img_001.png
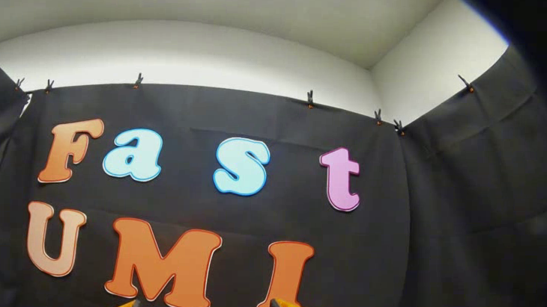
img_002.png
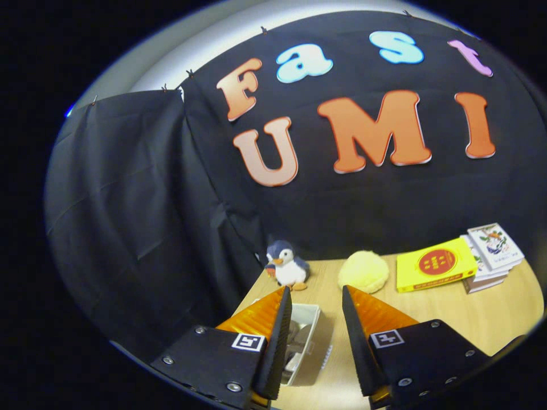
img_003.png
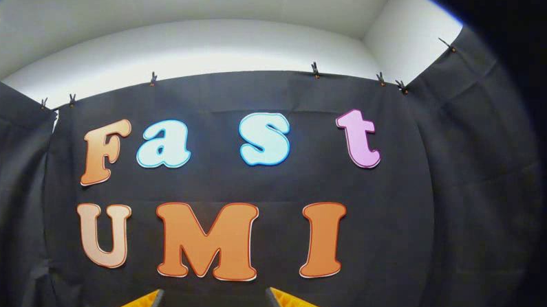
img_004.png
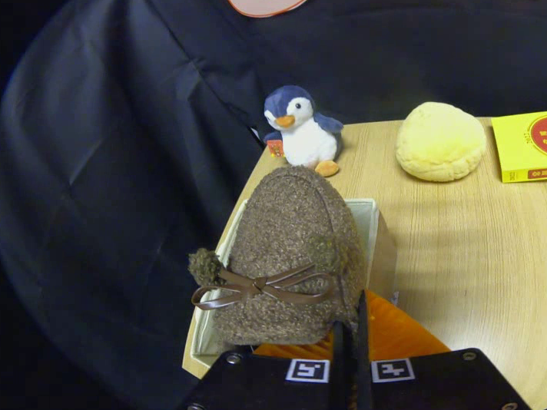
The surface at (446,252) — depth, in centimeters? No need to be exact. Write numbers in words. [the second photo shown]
forty centimetres

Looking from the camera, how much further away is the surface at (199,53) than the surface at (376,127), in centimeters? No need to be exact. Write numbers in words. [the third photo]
twenty-four centimetres

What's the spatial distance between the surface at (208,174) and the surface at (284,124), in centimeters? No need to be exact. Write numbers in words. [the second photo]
fifty-nine centimetres

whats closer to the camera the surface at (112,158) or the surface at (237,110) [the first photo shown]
the surface at (112,158)

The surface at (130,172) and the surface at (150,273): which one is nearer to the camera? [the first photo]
the surface at (150,273)

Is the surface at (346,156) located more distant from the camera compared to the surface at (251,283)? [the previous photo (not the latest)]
yep

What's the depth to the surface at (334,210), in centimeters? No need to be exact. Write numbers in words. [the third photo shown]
eighty-two centimetres

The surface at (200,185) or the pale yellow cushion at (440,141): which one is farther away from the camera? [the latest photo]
the surface at (200,185)

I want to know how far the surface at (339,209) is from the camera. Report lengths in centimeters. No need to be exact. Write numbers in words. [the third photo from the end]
seventy-six centimetres

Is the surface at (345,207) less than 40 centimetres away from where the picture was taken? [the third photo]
nope

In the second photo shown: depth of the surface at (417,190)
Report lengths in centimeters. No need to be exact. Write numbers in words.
fifty-four centimetres

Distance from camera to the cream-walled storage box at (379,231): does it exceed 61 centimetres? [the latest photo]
nope

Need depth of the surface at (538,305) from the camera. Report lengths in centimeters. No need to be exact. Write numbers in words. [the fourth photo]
eighteen centimetres

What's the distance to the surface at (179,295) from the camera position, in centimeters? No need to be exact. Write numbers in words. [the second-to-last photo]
sixty-three centimetres

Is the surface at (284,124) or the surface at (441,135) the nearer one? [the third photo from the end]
the surface at (441,135)

